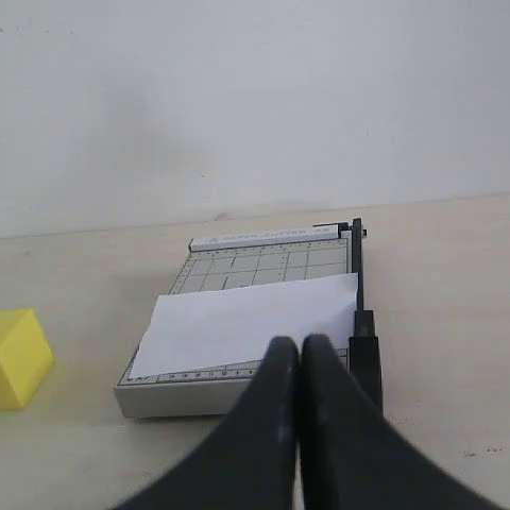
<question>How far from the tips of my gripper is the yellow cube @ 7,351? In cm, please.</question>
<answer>39.9</answer>
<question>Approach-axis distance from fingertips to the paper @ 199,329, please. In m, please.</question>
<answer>0.283</answer>
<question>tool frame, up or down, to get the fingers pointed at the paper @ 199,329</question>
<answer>down</answer>
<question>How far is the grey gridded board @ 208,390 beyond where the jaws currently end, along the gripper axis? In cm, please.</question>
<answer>21.8</answer>
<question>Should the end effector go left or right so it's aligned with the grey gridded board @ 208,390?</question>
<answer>left</answer>
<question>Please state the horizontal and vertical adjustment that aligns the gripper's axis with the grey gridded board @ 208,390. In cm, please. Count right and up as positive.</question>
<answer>[-6.5, -17.0]</answer>
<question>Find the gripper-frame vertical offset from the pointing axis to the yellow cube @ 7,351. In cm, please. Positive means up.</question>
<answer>-17.0</answer>
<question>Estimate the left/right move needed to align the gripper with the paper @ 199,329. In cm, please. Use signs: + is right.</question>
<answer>-8.3</answer>
